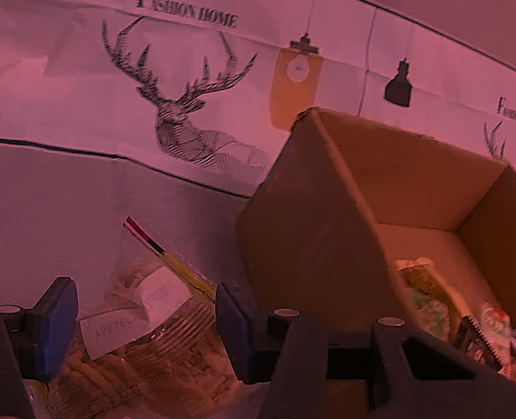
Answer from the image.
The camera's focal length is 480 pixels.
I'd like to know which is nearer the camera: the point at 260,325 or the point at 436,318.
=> The point at 260,325
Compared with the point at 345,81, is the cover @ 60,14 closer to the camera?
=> Yes
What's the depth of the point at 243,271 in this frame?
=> 39.2 centimetres
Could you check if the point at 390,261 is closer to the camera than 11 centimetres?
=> No
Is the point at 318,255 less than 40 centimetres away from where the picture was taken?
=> Yes
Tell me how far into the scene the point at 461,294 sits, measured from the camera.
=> 45.4 centimetres
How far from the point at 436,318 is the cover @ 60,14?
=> 46.6 centimetres
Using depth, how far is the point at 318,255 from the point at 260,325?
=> 20.3 centimetres
